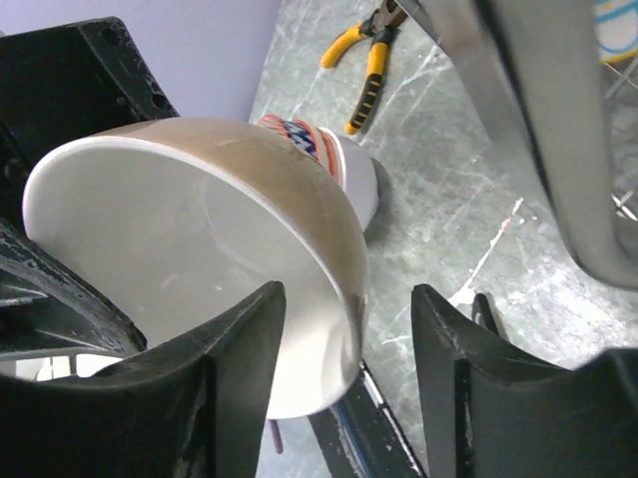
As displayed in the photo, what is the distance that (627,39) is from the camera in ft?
0.519

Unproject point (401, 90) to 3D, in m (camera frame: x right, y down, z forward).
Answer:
(0.071, -0.128, 0.365)

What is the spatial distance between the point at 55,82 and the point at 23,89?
0.012 meters

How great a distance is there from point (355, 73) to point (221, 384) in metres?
0.397

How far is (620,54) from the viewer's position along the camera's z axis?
159mm

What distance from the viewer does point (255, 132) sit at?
0.423ft

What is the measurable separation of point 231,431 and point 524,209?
0.728ft

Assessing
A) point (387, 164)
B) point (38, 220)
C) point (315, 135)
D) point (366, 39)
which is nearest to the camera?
point (38, 220)

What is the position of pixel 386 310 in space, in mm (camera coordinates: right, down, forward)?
(59, 62, 369)

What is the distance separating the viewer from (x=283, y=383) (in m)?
0.167

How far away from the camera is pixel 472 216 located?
0.947 feet

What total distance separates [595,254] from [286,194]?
0.233 feet

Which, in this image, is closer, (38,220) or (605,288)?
(38,220)

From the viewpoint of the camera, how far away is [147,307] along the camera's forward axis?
0.169 meters

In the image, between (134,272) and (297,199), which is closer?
(297,199)

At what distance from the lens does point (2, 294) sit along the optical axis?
0.522ft

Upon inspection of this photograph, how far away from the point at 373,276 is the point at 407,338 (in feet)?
0.223

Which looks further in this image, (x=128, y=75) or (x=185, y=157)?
(x=128, y=75)

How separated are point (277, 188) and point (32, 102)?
0.137m

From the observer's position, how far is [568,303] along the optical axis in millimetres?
225

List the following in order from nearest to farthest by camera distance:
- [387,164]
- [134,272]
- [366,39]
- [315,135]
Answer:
[134,272]
[315,135]
[387,164]
[366,39]

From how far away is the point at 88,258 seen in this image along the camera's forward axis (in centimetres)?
15.5

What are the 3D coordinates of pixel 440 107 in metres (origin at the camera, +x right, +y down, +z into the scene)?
(0.093, -0.101, 0.322)
